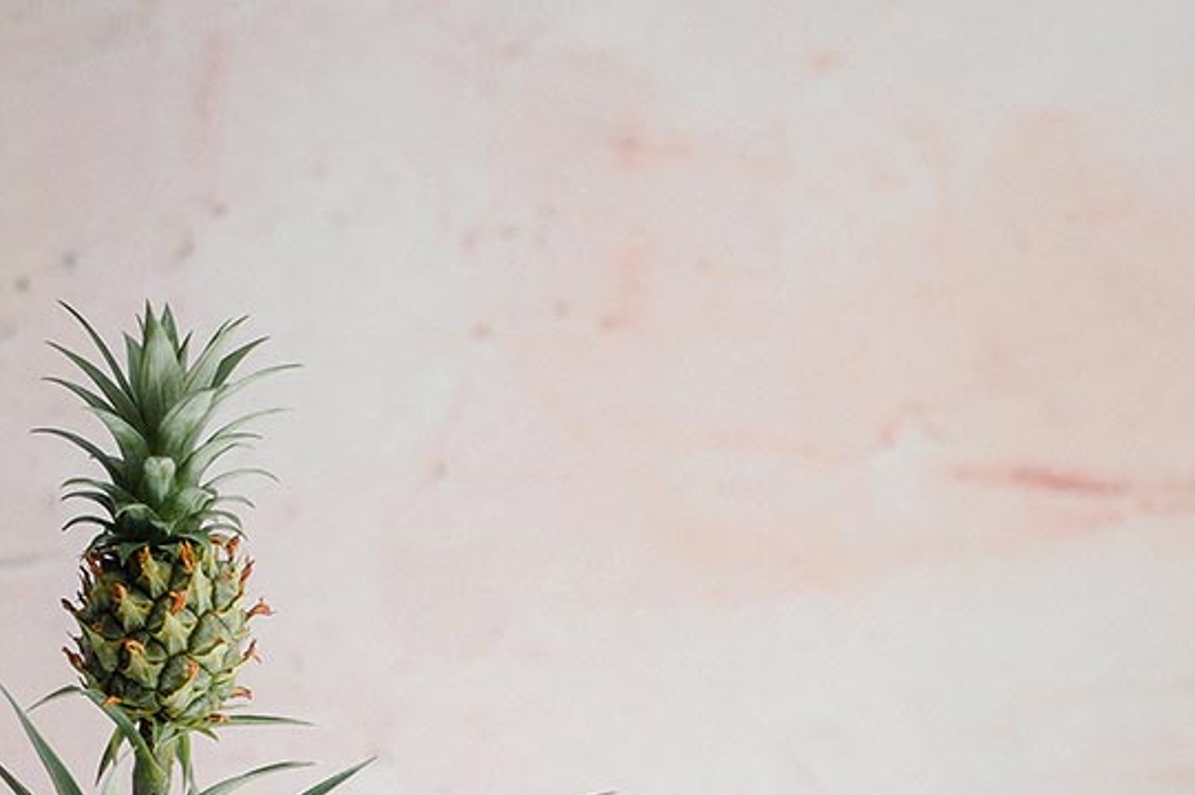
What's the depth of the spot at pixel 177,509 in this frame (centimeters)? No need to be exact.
It's roughly 104 centimeters from the lens.

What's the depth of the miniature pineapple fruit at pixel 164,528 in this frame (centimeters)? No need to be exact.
It's roughly 104 centimeters from the lens.

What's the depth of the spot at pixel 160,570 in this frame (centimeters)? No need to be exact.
It's roughly 102 centimeters from the lens.

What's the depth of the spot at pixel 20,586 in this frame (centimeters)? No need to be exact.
It's roughly 144 centimeters from the lens.

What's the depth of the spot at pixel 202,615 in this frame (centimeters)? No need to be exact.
It's roughly 103 centimeters from the lens.

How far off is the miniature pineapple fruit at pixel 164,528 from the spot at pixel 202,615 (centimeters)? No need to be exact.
It comes to 3 centimeters.

